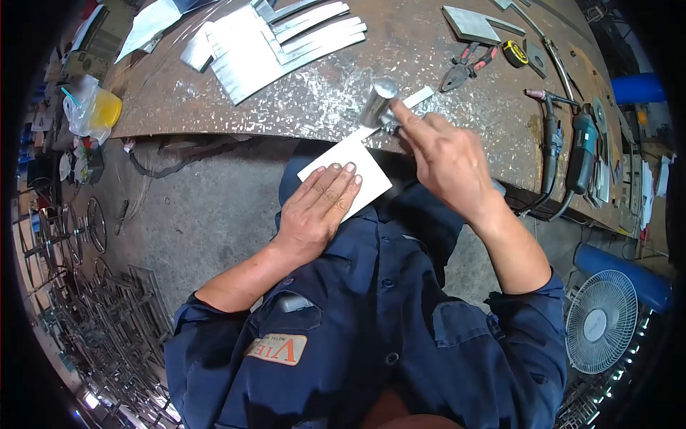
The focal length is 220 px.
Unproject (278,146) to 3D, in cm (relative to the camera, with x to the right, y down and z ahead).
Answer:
(-31.9, -31.0, 94.2)

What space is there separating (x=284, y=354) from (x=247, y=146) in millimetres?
974

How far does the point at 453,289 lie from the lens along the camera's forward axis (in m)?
1.07

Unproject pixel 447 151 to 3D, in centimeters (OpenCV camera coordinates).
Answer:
(9.5, -6.0, 19.0)

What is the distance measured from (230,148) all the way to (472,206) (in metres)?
1.05

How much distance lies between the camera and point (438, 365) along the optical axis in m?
0.16

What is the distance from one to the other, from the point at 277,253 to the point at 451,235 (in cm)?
42.1

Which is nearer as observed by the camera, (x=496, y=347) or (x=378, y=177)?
(x=496, y=347)

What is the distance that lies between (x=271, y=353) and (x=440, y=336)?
18.5 cm

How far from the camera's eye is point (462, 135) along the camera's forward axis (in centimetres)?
19.2

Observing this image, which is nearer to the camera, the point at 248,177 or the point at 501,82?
the point at 501,82

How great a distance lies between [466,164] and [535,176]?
0.28 meters

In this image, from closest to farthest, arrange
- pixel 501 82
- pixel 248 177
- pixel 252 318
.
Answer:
1. pixel 252 318
2. pixel 501 82
3. pixel 248 177

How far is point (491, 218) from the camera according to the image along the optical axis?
213 millimetres

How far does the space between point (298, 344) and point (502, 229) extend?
0.26 meters

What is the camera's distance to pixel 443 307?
23.5 centimetres

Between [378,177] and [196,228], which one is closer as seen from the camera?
[378,177]

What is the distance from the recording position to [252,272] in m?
0.31

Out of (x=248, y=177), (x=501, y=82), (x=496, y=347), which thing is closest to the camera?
(x=496, y=347)

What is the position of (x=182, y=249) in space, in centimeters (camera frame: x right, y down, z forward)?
(-100.3, 21.6, 103.6)

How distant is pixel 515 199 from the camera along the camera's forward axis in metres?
0.97

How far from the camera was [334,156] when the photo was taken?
29.9 cm

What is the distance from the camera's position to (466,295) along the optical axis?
3.528ft
